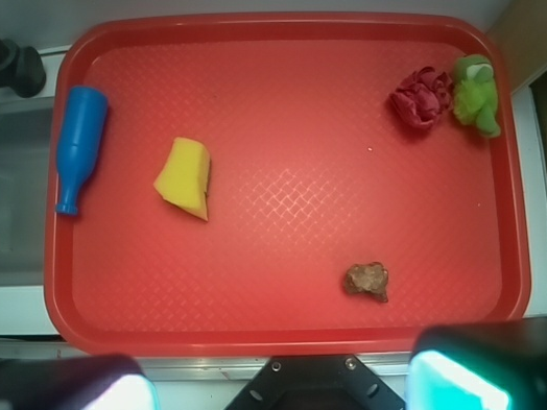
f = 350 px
1. If the image is split into two equal columns numbered 0 and 1 from the left, which holds the brown rock, column 0 or column 1?
column 1
2. A scanner reads this picture one horizontal line at a time, beginning with the top line. Which of the green plush toy or the brown rock does it reach first?
the green plush toy
3. If the gripper were directly over the green plush toy but should be over the yellow sponge, which way should it shift to correct the error, left or right?
left
4. If you covered the half of the photo that does show the green plush toy, which half would stay visible, right or left?
left
5. To slide the blue bottle at (77, 146) horizontally in the image until it touches the yellow sponge, which way does the blue bottle at (77, 146) move, right or left?
right
